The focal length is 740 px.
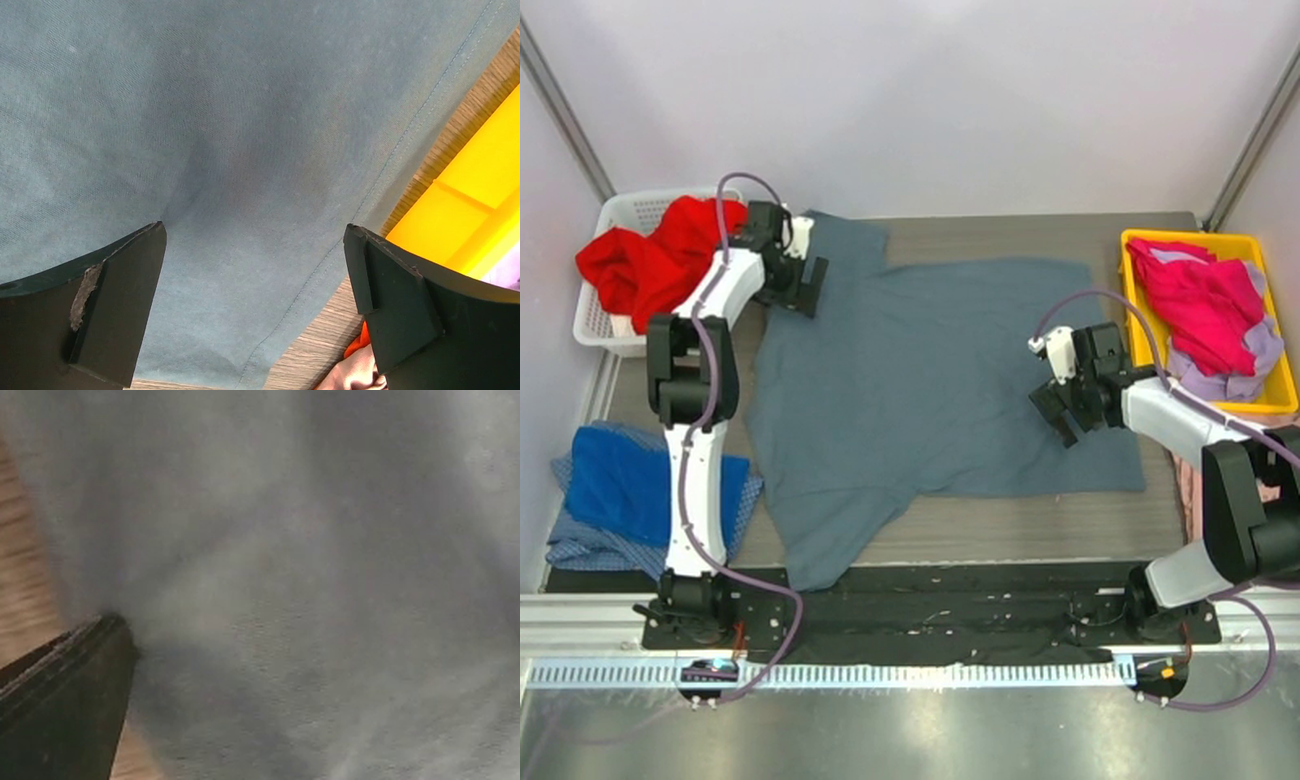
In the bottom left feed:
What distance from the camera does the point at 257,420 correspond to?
0.142m

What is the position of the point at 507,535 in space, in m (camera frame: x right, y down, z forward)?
(0.049, -0.010, 0.142)

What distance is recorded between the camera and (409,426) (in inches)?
5.40

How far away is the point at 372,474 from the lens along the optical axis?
0.142 meters

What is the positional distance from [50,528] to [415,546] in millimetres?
75

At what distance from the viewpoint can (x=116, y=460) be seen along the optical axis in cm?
14.9

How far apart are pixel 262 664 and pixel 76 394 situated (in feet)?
0.219

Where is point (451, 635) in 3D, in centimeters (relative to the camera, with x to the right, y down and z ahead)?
(4.0, 1.1, 15.3)

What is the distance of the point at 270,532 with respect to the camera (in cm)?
15.0

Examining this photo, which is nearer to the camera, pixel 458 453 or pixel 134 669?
pixel 458 453

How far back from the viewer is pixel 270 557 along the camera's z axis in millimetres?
152

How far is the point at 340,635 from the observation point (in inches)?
6.17

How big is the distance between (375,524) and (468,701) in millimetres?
45

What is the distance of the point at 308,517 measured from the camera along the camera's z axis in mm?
148

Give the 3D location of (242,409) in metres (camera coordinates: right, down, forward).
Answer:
(-0.003, -0.034, 0.141)

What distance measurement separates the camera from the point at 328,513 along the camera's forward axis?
0.147 m

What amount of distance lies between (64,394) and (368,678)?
0.084 metres

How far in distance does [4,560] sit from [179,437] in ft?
0.154

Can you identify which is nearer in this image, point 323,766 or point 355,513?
point 355,513

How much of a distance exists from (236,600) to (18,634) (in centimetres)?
4.9

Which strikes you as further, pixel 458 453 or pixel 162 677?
pixel 162 677
